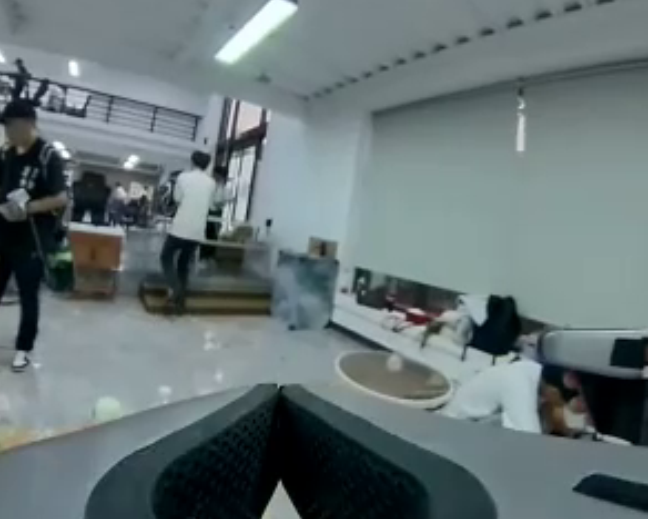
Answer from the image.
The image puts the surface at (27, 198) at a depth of 1.32 meters.
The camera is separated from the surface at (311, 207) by 4.23 meters.
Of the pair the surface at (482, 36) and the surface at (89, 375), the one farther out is the surface at (482, 36).
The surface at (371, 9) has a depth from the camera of 2.21 meters.
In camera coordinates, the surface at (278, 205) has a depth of 4.76 meters.
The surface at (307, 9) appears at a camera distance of 2.26 meters.
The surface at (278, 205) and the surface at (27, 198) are 3.59 meters apart.
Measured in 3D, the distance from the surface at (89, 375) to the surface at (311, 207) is 3.13 meters.
